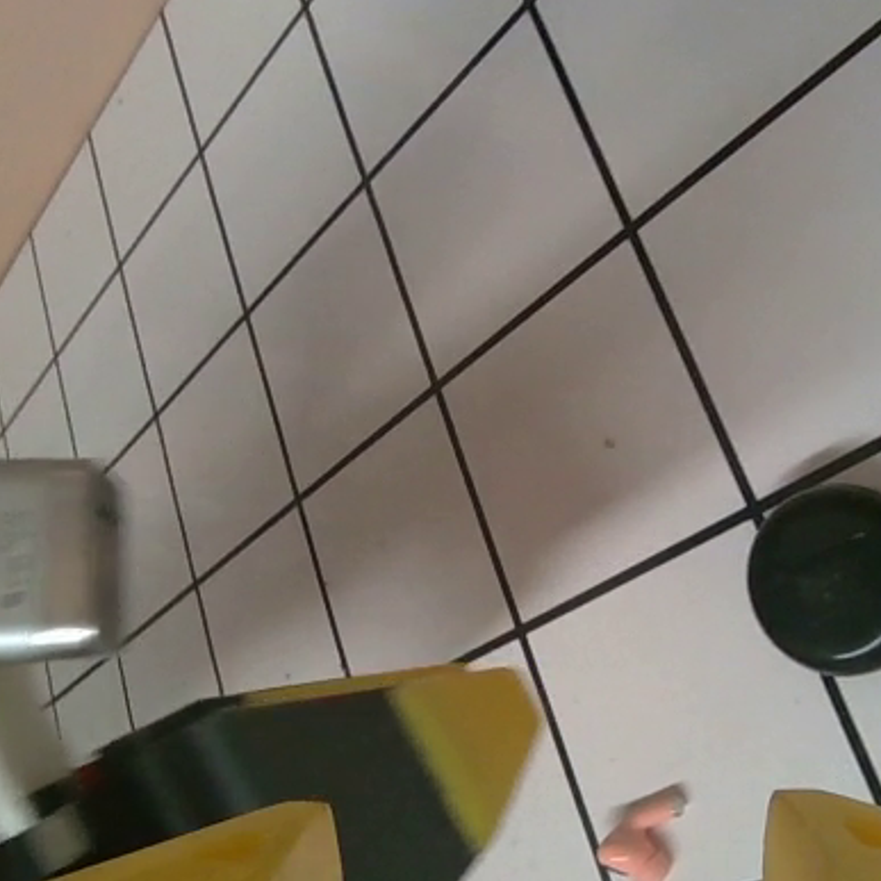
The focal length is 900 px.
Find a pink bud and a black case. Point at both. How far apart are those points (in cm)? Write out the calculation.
Pink bud: at (640, 834), depth ≈ 27.9 cm
Black case: at (843, 577), depth ≈ 22.4 cm
Difference in the image plane ≈ 9.5 cm
Depth difference = 27.9 - 22.4 = 5.5 cm
Straight-line distance = sqrt(difference in the image plane^2 + depth difference^2) = sqrt(9.5^2 + 5.5^2) = 11.0 cm
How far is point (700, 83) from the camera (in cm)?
27.3
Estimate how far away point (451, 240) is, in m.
0.34
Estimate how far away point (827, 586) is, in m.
0.23
